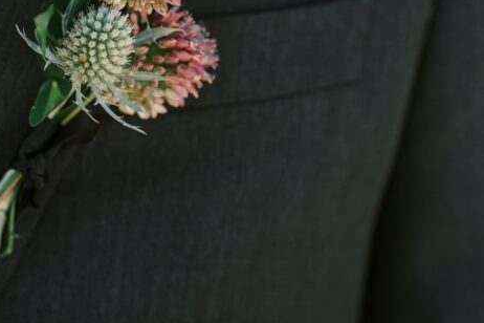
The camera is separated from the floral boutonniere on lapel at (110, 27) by 357 millimeters.
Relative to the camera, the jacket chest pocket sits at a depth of 429 millimeters.
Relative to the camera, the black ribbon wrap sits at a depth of 390 millimeters.
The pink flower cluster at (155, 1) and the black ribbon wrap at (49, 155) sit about 56 millimeters from each other.
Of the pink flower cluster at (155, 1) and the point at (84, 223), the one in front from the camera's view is the pink flower cluster at (155, 1).
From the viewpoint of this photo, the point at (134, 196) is 429 millimeters away.
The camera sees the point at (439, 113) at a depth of 449 millimeters.
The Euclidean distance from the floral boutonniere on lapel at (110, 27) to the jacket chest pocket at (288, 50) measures 89 millimeters.
